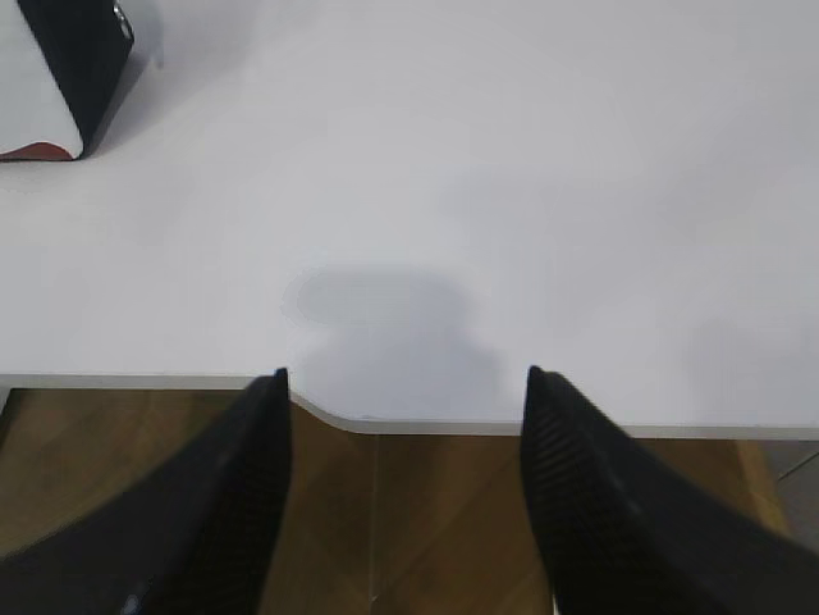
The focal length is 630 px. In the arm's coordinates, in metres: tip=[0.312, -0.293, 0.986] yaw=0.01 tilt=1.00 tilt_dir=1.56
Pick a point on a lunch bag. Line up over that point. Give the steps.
Lunch bag: at (64, 64)
Going straight down, the gripper lands at: (385, 575)
Offset right in the image ~ -0.202 m
Offset up in the image ~ 0.288 m
Image right, in the arm's axes = (cos(yaw), sin(yaw)) = (cos(0.01), sin(0.01)) = (1.000, 0.010)
Image up, in the arm's axes = (-sin(yaw), cos(yaw)) = (-0.010, 1.000)
Move = offset right * image right + offset up * image up = -0.202 * (1.000, 0.010) + 0.288 * (-0.010, 1.000) = (-0.205, 0.286) m
Target = tip + move = (0.312, -0.293) + (-0.205, 0.286) = (0.107, -0.007) m
Distance to move = sqrt((-0.205)**2 + 0.286**2) = 0.352 m
Lined up to begin with (within 0.02 m)? 0.352 >= 0.02, so no
